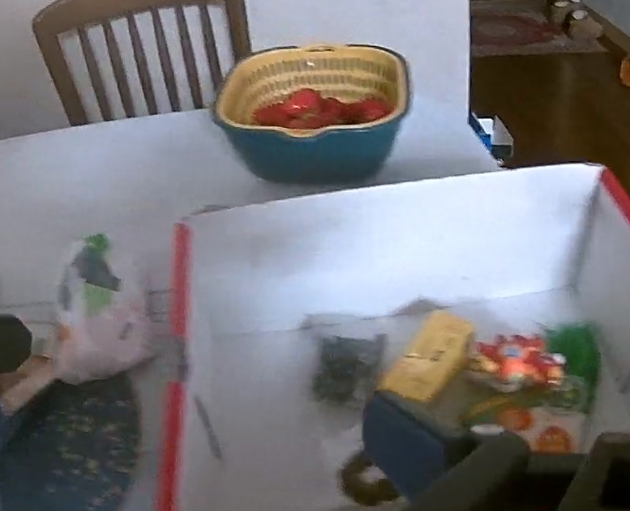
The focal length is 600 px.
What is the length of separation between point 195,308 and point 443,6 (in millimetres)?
1227

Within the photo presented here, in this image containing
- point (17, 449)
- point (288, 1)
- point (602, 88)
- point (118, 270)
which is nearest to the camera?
point (17, 449)

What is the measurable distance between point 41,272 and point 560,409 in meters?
0.431

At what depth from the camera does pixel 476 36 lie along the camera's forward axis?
2595 millimetres

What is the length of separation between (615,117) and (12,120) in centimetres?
207.0

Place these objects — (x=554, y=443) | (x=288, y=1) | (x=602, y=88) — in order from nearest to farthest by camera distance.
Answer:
(x=554, y=443) → (x=288, y=1) → (x=602, y=88)

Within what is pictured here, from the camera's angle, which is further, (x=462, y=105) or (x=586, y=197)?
(x=462, y=105)

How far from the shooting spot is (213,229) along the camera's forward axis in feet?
1.194

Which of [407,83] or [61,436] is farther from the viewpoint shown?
[407,83]

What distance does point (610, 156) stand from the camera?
1.897 metres

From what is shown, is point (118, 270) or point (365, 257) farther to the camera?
point (118, 270)

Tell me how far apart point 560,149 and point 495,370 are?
181.7 cm

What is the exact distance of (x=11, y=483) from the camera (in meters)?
0.340

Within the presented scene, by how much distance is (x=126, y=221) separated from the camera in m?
0.544

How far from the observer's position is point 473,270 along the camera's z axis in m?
0.417

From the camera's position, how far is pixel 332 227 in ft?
1.238

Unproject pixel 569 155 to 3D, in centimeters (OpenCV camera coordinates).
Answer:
(88.2, -33.2, 191.7)

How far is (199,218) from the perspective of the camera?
35.8 centimetres

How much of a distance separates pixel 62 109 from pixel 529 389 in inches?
53.14

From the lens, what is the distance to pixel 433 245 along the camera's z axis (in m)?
0.397

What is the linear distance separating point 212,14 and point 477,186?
1027 millimetres

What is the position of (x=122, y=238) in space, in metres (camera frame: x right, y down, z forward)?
(-0.172, -0.016, 0.525)

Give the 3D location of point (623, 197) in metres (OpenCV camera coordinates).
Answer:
(0.200, -0.036, 0.349)
